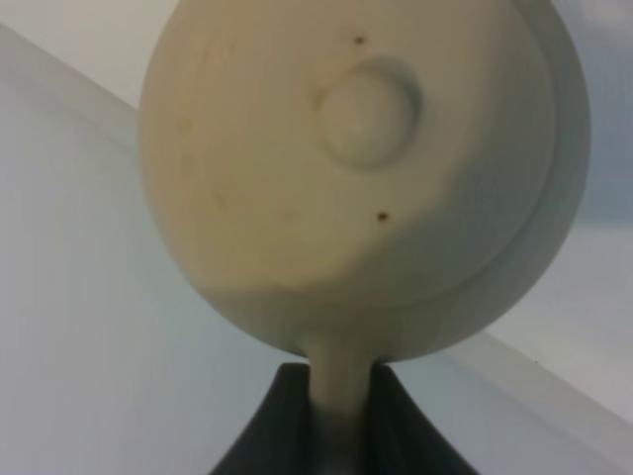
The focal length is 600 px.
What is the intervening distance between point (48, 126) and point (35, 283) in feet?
0.259

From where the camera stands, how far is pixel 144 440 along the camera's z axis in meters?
0.334

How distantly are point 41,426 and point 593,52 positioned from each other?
1.013 feet

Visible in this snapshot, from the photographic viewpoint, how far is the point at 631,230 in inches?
8.86

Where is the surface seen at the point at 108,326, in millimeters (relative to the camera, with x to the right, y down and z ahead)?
(-108, 48, 317)

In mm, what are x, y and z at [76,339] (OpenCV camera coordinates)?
(-124, 55, 316)

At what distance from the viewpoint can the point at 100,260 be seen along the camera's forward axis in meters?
0.310

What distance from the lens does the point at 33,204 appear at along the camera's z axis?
11.67 inches

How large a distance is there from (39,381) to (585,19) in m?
0.297

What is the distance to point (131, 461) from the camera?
33.3 centimetres

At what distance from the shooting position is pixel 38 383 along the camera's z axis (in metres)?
0.316

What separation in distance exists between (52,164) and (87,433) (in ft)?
0.475

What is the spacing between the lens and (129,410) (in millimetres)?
329

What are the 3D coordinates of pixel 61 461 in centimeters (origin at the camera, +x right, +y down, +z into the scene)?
(-13.5, 12.1, 32.4)

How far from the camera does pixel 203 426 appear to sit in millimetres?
337

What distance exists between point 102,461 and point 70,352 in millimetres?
64

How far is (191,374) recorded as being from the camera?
0.331m
